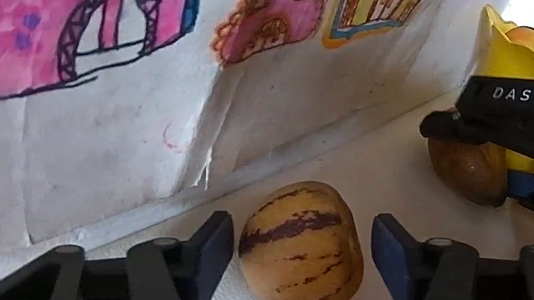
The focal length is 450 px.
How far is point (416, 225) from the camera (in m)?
0.23
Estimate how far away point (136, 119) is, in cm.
10.3
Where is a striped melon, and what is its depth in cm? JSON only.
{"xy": [299, 247], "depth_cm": 13.5}
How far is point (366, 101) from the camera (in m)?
0.25
